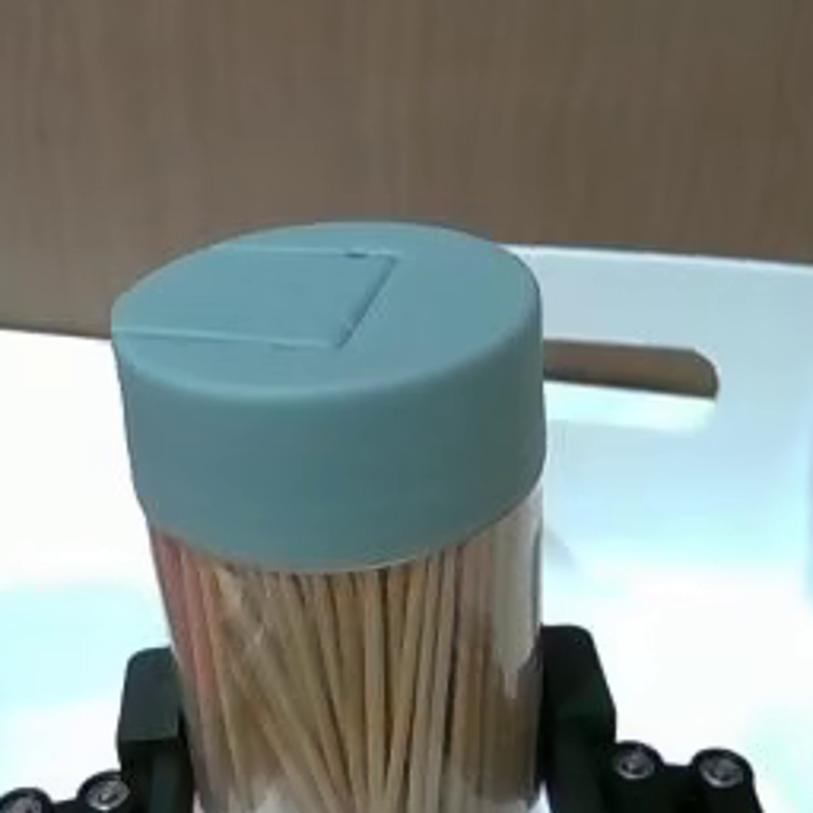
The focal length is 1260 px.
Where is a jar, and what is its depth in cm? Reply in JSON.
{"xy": [328, 379], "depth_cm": 11.2}
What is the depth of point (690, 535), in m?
0.396
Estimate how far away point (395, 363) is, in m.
0.115
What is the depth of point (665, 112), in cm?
42.6
